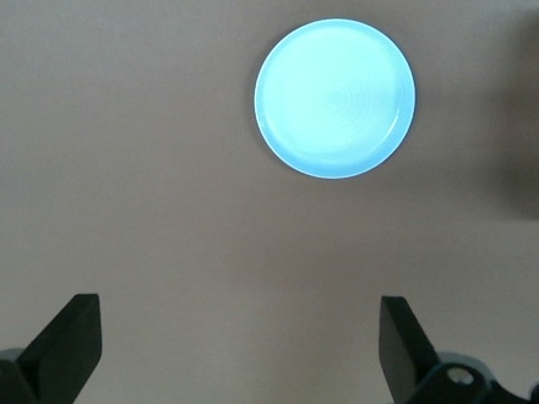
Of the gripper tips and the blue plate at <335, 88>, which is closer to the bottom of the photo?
the gripper tips
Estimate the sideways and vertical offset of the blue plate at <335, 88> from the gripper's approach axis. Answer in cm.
right 8.7; up 9.2
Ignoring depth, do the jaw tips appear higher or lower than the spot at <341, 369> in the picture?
higher
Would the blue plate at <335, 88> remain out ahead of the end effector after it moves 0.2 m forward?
yes
